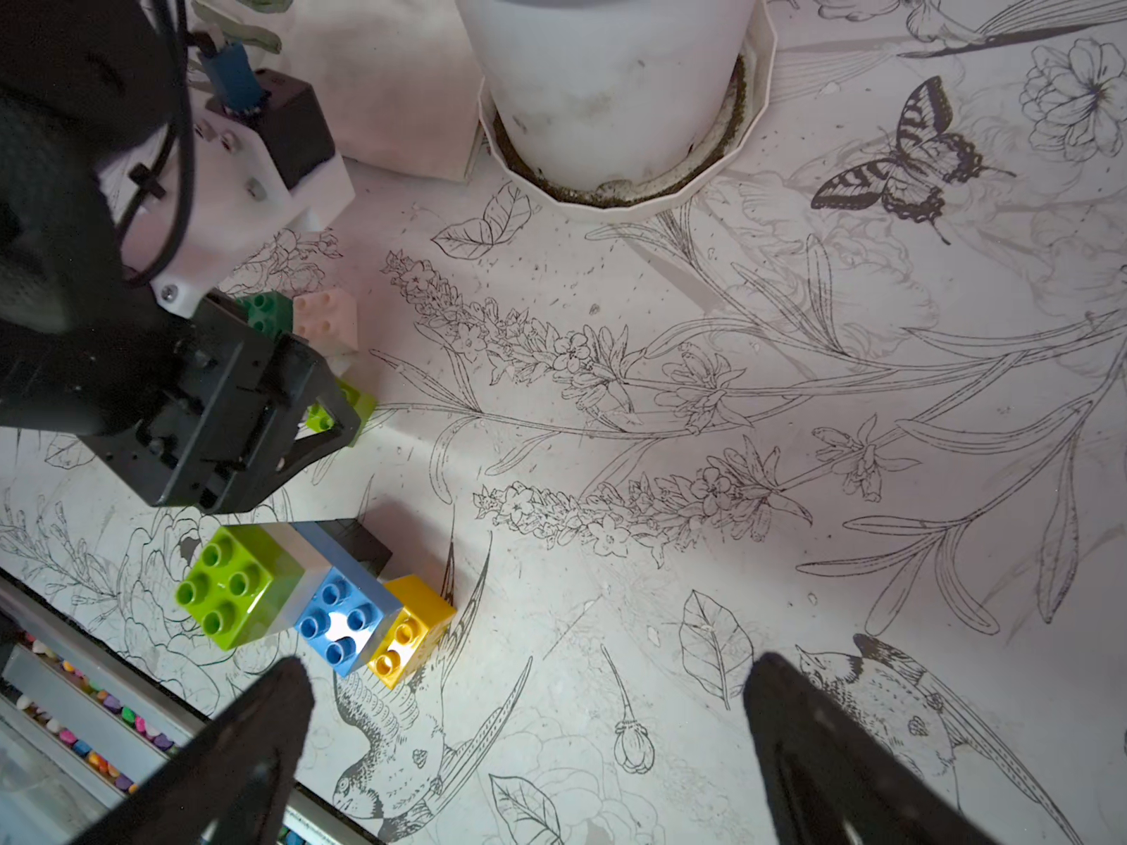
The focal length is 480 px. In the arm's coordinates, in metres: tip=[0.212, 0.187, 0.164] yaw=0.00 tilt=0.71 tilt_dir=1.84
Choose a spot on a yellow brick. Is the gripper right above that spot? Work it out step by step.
Yellow brick: pixel (422, 620)
Going straight down, the gripper lands at: (595, 589)
Gap right in the image ≈ -0.079 m
Gap up in the image ≈ -0.012 m
Image right, in the arm's axes = (cos(yaw), sin(yaw)) = (cos(0.00), sin(0.00)) = (1.000, 0.000)
Image up, in the arm's axes = (-sin(yaw), cos(yaw)) = (0.000, 1.000)
Move = gap right * image right + gap up * image up = -0.079 * (1.000, 0.000) + (-0.012) * (0.000, 1.000) = (-0.079, -0.012) m
Goal = tip + move = (0.212, 0.187) + (-0.079, -0.012) = (0.133, 0.175) m
Length of the move = sqrt((-0.079)^2 + (-0.012)^2) = 0.080 m
Lined up (within 0.02 m)? 0.080 >= 0.02, so no
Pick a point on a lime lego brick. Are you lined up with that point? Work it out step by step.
Lime lego brick: pixel (244, 576)
Going straight down, the gripper lands at: (595, 589)
Gap right in the image ≈ -0.120 m
Gap up in the image ≈ 0.011 m
Image right, in the arm's axes = (cos(yaw), sin(yaw)) = (cos(0.00), sin(0.00)) = (1.000, 0.000)
Image up, in the arm's axes = (-sin(yaw), cos(yaw)) = (0.000, 1.000)
Move = gap right * image right + gap up * image up = -0.120 * (1.000, 0.000) + 0.011 * (0.000, 1.000) = (-0.120, 0.011) m
Goal = tip + move = (0.212, 0.187) + (-0.120, 0.011) = (0.092, 0.198) m
Length of the move = sqrt((-0.120)^2 + 0.011^2) = 0.121 m
Lined up (within 0.02 m)? 0.121 >= 0.02, so no
